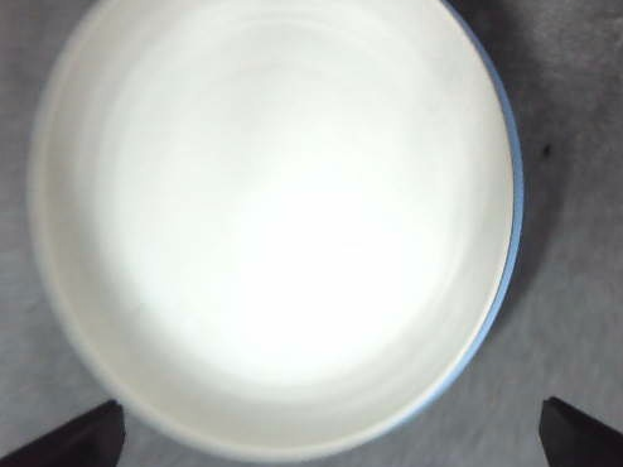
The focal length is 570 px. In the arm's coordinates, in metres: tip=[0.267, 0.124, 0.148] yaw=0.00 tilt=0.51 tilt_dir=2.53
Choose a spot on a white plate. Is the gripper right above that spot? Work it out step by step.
White plate: pixel (273, 207)
Spot straight below the gripper: (445, 340)
Gap right in the image ≈ -0.080 m
Gap up in the image ≈ 0.050 m
Image right, in the arm's axes = (cos(yaw), sin(yaw)) = (cos(0.00), sin(0.00)) = (1.000, 0.000)
Image up, in the arm's axes = (-sin(yaw), cos(yaw)) = (0.000, 1.000)
Move = gap right * image right + gap up * image up = -0.080 * (1.000, 0.000) + 0.050 * (0.000, 1.000) = (-0.080, 0.050) m
Target = tip + move = (0.267, 0.124) + (-0.080, 0.050) = (0.187, 0.174) m
Length of the move = sqrt((-0.080)^2 + 0.050^2) = 0.094 m
Lined up (within 0.02 m)? 0.094 >= 0.02, so no
